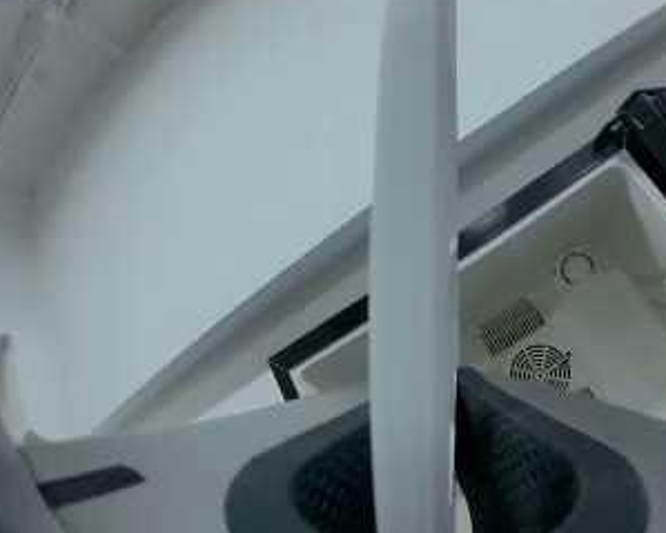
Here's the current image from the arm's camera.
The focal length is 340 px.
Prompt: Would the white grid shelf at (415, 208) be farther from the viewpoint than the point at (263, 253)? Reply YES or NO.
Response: NO

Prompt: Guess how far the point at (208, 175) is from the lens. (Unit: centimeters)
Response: 109.8 centimeters

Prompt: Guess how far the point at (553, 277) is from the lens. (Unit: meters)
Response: 0.386 meters

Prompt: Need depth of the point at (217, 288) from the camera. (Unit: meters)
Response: 1.022 meters

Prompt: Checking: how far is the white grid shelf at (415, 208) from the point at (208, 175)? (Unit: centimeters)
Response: 114.8 centimeters

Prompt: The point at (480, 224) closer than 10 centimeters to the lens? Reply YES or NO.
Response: NO

